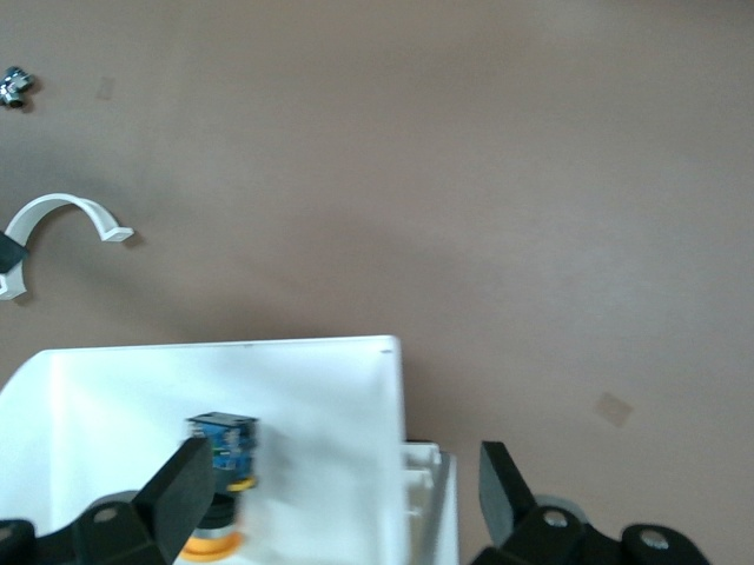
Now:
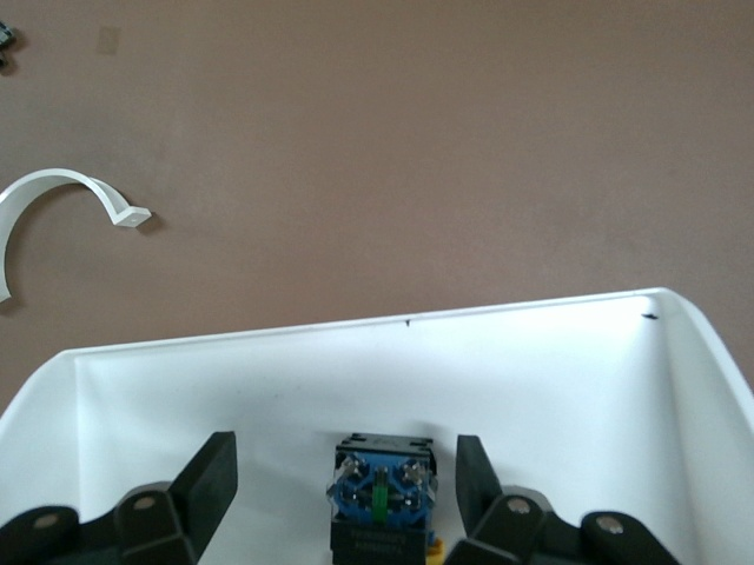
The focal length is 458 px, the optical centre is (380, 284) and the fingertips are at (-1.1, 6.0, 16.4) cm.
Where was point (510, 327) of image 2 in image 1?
[303, 354]
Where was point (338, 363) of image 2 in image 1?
[207, 368]
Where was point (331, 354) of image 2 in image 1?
[203, 363]
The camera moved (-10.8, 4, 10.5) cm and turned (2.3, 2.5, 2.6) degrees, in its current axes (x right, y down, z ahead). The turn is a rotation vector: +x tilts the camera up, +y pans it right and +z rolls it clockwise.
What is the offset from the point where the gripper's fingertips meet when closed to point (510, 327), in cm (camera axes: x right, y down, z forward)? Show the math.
Match in image 1: (303, 354)
Lens distortion: small
Corrected for the turn = (303, 354) rotated by (-2.3, -2.5, -2.6) degrees = (285, 378)
Shift in x = 285 - 510 = -225 px
Pixels from centre = 285 - 380 = -95 px
Depth = (focal length * move right - pixels from centre * move ahead) / shift = (458 * (-10.8) - (-95) * 10.5) / (-225) = (-4946.4 - (-997.5)) / (-225) = -3948.9 / (-225) = 17.6 cm
Right of the camera = (x - centre x) * depth / focal length = (510 - 380) * 17.6 / 458 = 5.0 cm
Down from the camera = (y - centre y) * depth / focal length = (327 - 284) * 17.6 / 458 = 1.7 cm
From the fingertips = (right, down, depth) - fingertips = (5.0, 1.7, 17.6) - (-1.1, 6.0, 16.4) = (6.1, -4.3, 1.2) cm
Is that point where the fingertips would close? no
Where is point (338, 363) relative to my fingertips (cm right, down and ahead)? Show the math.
Match in image 1: (207, 368)
Lens distortion: small
Corrected for the turn = (207, 368) rotated by (-2.3, -2.5, -2.6) degrees = (187, 397)
Shift in x = 187 - 338 = -151 px
Pixels from centre = 187 - 380 = -193 px
Depth = (focal length * move right - pixels from centre * move ahead) / shift = (458 * (-10.8) - (-193) * 10.5) / (-151) = (-4946.4 - (-2026.5)) / (-151) = -2919.9 / (-151) = 19.3 cm
Right of the camera = (x - centre x) * depth / focal length = (338 - 380) * 19.3 / 458 = -1.8 cm
Down from the camera = (y - centre y) * depth / focal length = (363 - 284) * 19.3 / 458 = 3.3 cm
From the fingertips = (right, down, depth) - fingertips = (-1.8, 3.3, 19.3) - (-1.1, 6.0, 16.4) = (-0.7, -2.7, 2.9) cm
Is that point where the fingertips would close? no
